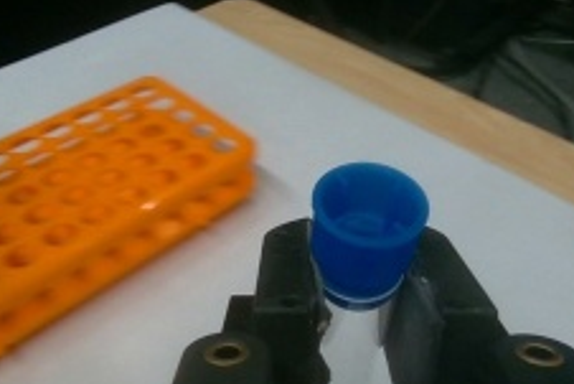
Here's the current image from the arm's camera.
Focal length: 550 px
How long is the blue cap? Roughly is fine. Spell it out. Answer: Two centimetres
What's the camera depth reading for the blue cap? Roughly is fine. Spell it out. Answer: Nine centimetres
